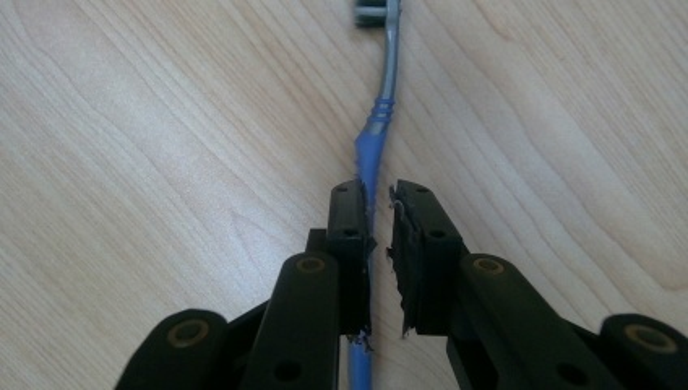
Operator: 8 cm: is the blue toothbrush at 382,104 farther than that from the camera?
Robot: yep
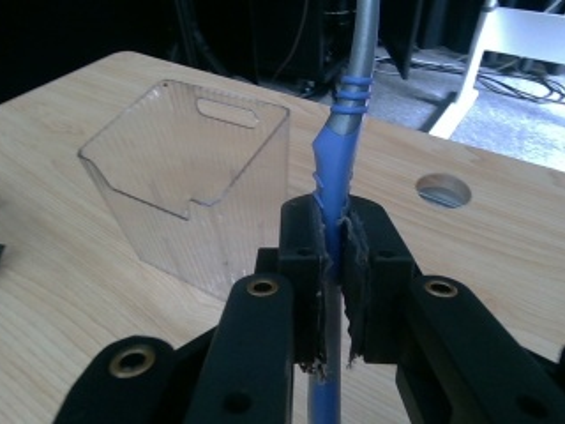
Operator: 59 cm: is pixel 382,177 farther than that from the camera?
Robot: nope
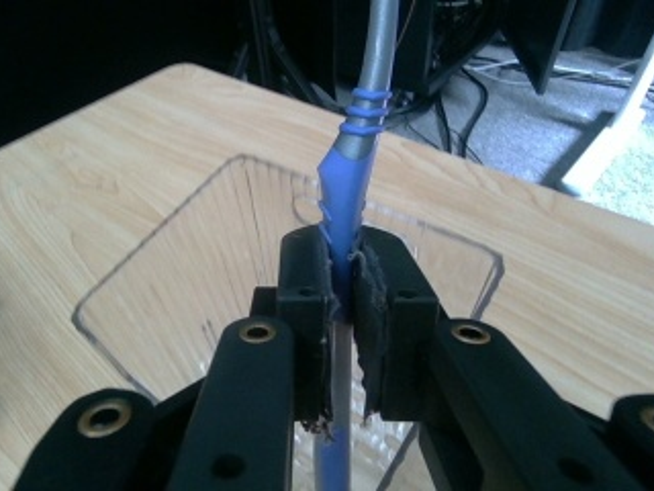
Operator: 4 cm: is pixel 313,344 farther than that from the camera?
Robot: yep
